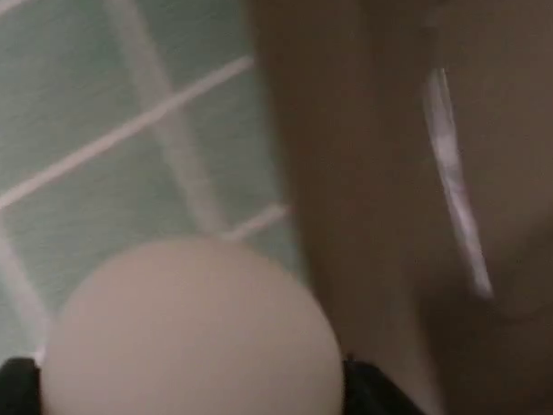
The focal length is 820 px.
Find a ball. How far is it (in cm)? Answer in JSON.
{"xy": [192, 373], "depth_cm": 9.8}
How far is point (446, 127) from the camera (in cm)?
19.7
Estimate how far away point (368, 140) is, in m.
0.194
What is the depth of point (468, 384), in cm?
21.6
